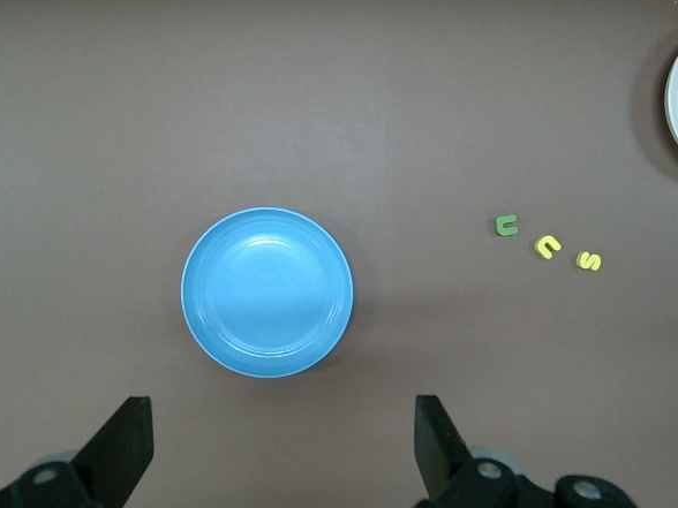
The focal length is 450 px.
the blue plate at pixel x=266, y=283 left or right of hand	Left
